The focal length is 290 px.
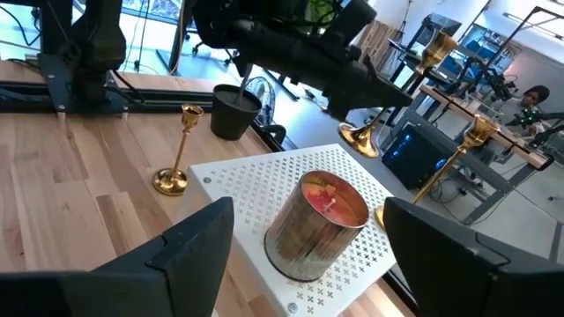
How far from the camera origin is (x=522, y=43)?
3.730 meters

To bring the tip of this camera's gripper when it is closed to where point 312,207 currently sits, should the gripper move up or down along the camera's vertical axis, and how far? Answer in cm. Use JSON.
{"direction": "down", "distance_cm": 2.4}

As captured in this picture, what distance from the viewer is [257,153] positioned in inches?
28.05

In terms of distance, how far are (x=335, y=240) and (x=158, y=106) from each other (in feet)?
1.843

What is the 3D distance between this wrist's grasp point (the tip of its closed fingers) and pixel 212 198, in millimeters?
240

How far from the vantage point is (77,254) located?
0.364m

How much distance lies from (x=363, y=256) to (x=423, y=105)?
10.883 feet

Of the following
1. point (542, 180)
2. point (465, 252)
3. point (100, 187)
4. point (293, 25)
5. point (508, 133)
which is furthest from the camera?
point (542, 180)

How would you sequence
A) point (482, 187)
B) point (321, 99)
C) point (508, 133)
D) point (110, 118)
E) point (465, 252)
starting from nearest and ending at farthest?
point (465, 252) < point (110, 118) < point (508, 133) < point (482, 187) < point (321, 99)

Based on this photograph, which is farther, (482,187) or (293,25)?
(482,187)

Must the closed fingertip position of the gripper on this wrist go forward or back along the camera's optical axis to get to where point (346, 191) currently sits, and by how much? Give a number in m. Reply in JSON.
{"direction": "forward", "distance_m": 0.198}

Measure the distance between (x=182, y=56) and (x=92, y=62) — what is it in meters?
2.843

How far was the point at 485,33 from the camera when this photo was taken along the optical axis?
4.030 metres

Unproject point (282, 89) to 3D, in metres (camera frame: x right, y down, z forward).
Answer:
(-0.067, -0.850, 3.521)

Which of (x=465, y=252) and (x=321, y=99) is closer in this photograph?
(x=465, y=252)

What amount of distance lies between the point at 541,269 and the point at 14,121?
67.2cm

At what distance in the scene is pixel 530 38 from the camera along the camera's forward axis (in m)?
3.662

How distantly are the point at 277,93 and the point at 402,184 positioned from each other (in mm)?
1713

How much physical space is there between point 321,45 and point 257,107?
1.270 ft

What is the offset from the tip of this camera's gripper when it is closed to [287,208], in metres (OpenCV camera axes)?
(-0.011, 0.030, 0.171)

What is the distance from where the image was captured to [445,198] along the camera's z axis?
3.059m

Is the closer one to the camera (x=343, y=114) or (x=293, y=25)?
(x=343, y=114)

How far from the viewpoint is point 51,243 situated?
0.362 metres

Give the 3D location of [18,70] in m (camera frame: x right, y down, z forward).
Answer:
(-0.545, -0.178, 0.570)

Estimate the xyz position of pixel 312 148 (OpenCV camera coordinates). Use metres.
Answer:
(0.045, -0.018, 0.520)

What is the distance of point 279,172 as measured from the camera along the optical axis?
1.386ft

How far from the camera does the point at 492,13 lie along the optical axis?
4042 mm
